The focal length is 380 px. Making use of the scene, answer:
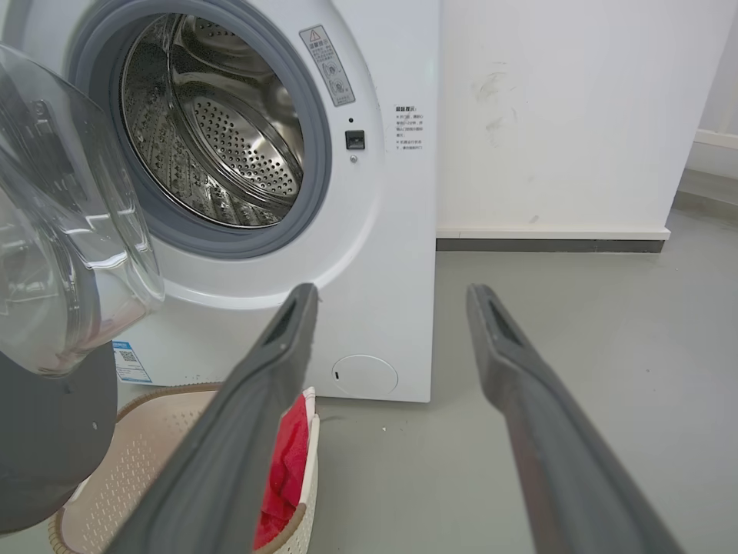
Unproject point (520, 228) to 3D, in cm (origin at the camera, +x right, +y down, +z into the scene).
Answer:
(44.0, -14.3, 109.1)

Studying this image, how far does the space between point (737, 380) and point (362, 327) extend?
2.434 ft

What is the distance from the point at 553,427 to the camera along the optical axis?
6.9cm

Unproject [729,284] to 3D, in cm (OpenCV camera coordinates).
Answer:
(93.7, 1.9, 92.2)

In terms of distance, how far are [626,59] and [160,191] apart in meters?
1.023

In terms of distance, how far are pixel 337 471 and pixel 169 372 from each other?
1.207 feet

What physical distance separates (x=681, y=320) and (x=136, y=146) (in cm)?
114.4

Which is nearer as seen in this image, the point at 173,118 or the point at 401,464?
the point at 401,464

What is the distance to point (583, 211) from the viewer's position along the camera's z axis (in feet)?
3.408

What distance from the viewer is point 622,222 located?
103.8 cm

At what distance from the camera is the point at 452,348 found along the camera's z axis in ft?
2.714

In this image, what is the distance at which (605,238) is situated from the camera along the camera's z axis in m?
1.058

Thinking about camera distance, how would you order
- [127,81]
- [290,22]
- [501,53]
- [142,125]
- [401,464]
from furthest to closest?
[501,53]
[142,125]
[401,464]
[127,81]
[290,22]

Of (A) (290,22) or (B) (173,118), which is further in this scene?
(B) (173,118)

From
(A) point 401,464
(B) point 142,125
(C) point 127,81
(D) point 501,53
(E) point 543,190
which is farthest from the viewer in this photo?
(E) point 543,190

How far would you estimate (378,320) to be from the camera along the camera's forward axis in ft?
1.905

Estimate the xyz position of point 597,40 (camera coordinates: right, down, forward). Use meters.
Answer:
(0.520, -0.540, 0.822)

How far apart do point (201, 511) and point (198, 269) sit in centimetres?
59.1

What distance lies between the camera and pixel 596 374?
0.735 m

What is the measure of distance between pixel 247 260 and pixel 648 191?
1.045 m

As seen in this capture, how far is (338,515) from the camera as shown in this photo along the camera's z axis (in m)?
0.566

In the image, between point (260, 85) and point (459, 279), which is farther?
point (459, 279)

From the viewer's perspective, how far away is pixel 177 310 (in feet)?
2.060
